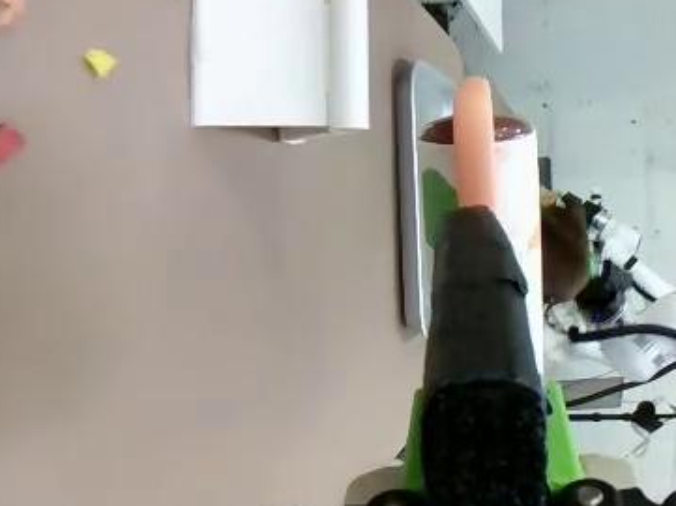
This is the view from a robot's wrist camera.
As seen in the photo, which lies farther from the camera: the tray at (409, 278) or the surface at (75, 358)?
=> the tray at (409, 278)
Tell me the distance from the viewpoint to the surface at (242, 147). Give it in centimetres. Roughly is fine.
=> 47 cm
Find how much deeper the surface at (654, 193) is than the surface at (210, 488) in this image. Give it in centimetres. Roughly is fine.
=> 361 cm
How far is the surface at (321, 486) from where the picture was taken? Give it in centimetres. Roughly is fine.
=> 58 cm
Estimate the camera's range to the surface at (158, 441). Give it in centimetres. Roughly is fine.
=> 37 cm
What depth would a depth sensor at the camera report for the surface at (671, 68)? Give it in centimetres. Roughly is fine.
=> 391 cm
